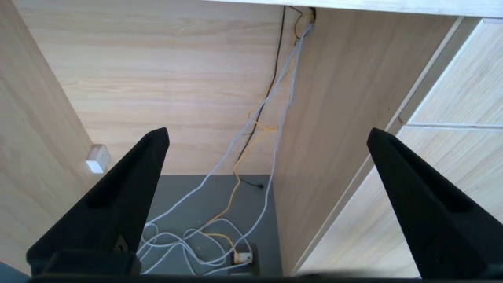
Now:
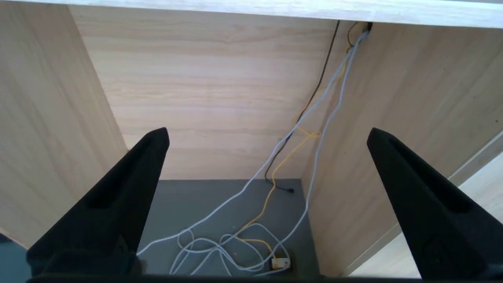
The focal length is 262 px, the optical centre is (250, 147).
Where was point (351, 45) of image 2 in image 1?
[298, 38]
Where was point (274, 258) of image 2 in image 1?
[235, 252]
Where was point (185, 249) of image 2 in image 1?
[148, 243]
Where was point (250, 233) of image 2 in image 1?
[214, 227]
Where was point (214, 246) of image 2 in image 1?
[177, 240]
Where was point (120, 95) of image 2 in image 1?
[77, 88]
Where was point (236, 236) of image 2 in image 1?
[201, 230]
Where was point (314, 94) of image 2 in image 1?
[271, 88]
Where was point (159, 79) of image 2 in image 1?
[114, 72]
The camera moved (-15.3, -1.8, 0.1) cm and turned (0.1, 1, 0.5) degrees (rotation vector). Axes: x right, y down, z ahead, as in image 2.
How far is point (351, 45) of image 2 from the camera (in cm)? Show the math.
In image 1: (298, 38)
Lens distortion: small
With the camera's turn undone = (298, 38) rotated by (-0.1, -1, -0.5) degrees = (292, 38)
Parallax in x = 292 - 351 = -59 px
Pixels from centre = 292 - 250 = 42 px
Depth = (focal length * move right - pixels from centre * move ahead) / parallax = (262 * (-15.3) - 42 * 0.1) / (-59) = (-4008.6 - 4.2) / (-59) = -4012.8 / (-59) = 68.0 cm
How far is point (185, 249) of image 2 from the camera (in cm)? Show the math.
In image 1: (148, 243)
Lens distortion: small
With the camera's turn undone = (148, 243) rotated by (-0.1, -1, -0.5) degrees = (143, 245)
Parallax in x = 143 - 185 = -42 px
Pixels from centre = 143 - 250 = -107 px
Depth = (focal length * move right - pixels from centre * move ahead) / parallax = (262 * (-15.3) - (-107) * 0.1) / (-42) = (-4008.6 - (-10.7)) / (-42) = -3997.9 / (-42) = 95.2 cm
